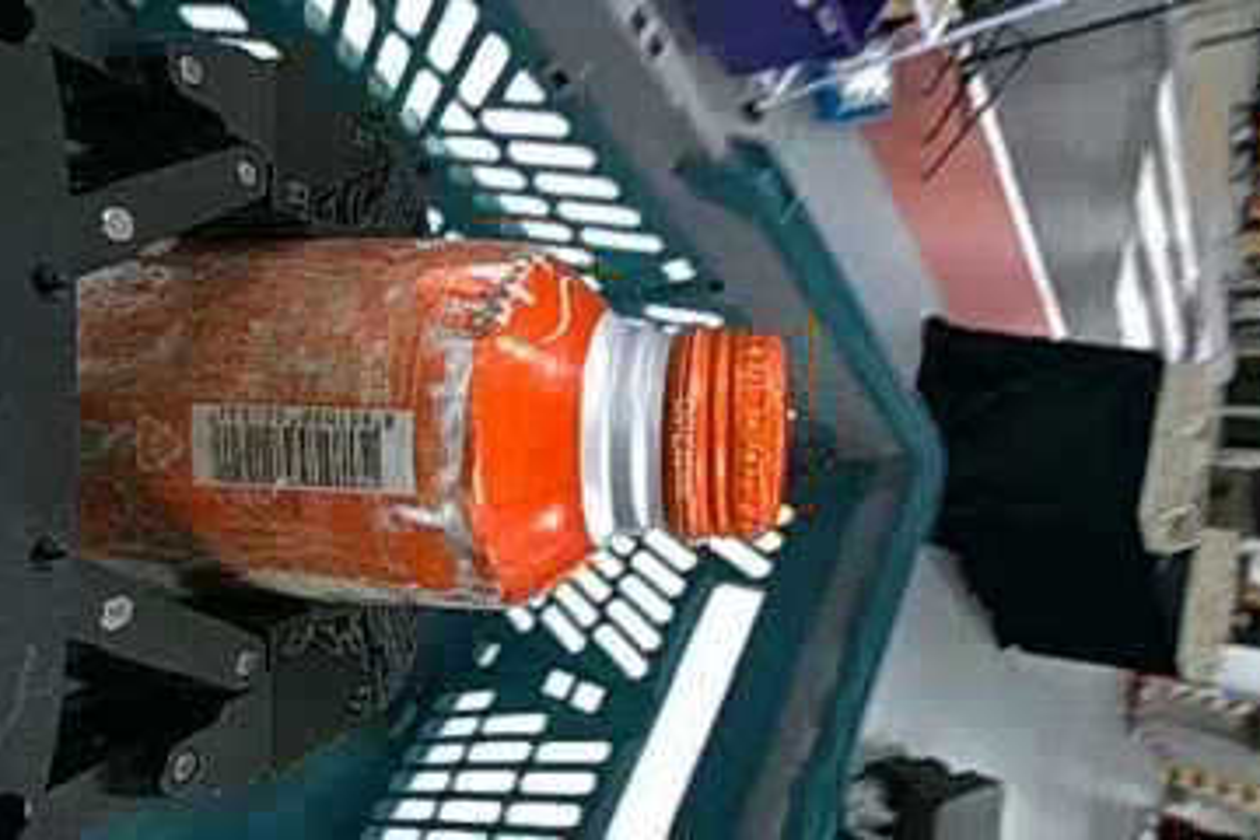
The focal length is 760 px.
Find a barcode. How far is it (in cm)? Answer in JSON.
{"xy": [295, 446], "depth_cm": 12.2}
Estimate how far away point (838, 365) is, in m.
0.29
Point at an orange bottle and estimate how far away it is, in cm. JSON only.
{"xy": [386, 421], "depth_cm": 11.8}
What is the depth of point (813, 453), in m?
0.35
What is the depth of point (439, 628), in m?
0.41
